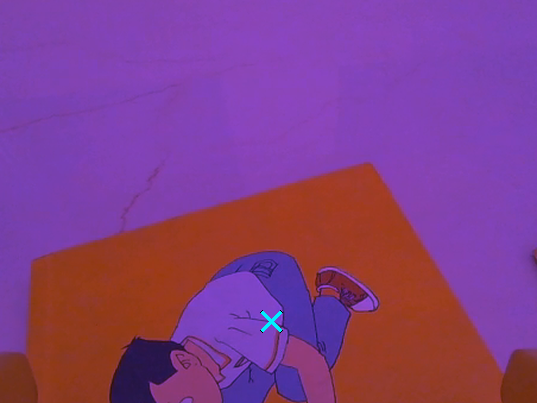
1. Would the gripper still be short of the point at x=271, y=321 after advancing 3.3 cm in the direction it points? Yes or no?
Yes.
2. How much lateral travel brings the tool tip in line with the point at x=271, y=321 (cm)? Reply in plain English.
Probably 0.2 cm right.
